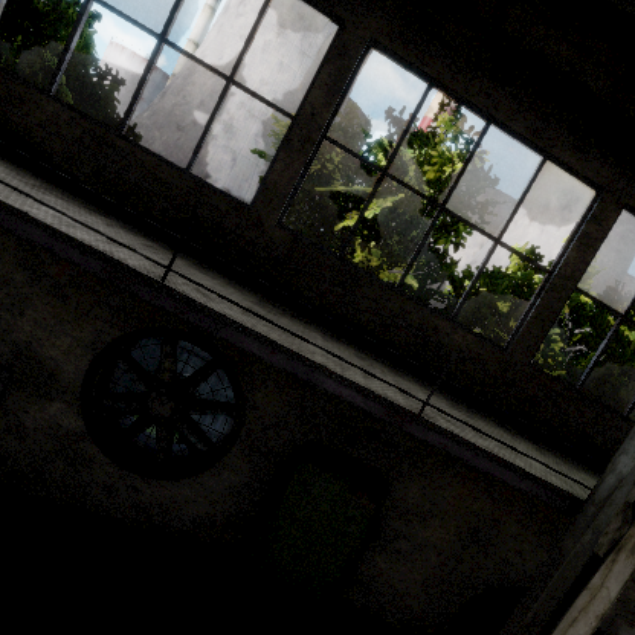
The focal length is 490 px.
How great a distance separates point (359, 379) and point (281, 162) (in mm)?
3391

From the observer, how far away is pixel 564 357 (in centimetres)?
1787

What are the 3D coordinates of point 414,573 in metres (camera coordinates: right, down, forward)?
(1.53, 4.02, 7.25)

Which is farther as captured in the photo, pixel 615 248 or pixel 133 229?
pixel 615 248

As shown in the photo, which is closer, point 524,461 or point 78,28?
point 524,461

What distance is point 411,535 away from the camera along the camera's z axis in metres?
7.18

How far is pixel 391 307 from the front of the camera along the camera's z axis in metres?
6.81

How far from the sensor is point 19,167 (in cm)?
668

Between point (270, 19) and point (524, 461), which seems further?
point (270, 19)

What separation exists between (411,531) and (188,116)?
7140 cm

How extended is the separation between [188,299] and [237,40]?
76.8 metres

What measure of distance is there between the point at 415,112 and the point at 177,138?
223 ft

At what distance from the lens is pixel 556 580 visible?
13.9ft

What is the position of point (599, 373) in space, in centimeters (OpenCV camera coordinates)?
(992, 196, 1614)

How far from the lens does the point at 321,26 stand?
71.1 m

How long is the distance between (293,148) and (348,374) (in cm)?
345

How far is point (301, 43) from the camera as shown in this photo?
70711 mm

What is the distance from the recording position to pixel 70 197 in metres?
6.43

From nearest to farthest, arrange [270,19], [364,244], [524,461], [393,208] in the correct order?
1. [524,461]
2. [364,244]
3. [393,208]
4. [270,19]

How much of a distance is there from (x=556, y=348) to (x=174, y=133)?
209 feet

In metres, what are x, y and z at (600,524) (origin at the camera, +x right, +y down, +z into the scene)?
(2.60, 1.90, 4.11)

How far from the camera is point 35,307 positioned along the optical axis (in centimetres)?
691

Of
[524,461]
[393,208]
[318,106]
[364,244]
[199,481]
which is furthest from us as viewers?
[393,208]
